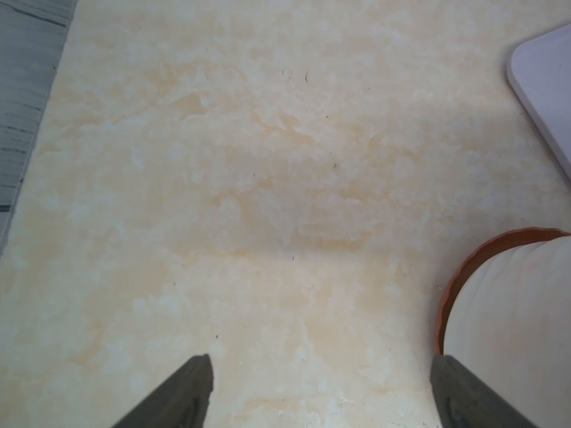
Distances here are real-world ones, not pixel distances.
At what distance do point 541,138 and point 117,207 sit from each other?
1.488ft

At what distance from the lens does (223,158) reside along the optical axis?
0.260m

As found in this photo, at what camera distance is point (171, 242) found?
244 millimetres

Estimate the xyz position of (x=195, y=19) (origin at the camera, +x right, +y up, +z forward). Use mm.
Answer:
(-103, 213, 305)

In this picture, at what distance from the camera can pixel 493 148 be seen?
0.239 meters

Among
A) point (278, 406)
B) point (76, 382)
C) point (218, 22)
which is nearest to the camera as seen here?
point (278, 406)

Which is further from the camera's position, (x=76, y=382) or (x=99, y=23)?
(x=99, y=23)

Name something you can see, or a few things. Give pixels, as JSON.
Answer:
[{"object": "pot", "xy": [556, 315]}]

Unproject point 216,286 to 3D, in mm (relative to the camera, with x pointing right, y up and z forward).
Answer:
(-63, -64, 231)

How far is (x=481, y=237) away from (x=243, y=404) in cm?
26.8

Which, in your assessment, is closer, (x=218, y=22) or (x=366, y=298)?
(x=366, y=298)

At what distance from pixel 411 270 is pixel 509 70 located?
0.245 meters

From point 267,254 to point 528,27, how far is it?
1.339ft

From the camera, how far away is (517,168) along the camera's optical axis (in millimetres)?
232

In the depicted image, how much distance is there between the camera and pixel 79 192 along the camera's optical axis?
264 millimetres

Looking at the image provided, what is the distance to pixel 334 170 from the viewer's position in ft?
0.812

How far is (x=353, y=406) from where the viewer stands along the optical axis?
19.8cm

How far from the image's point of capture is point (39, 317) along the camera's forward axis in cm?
24.0
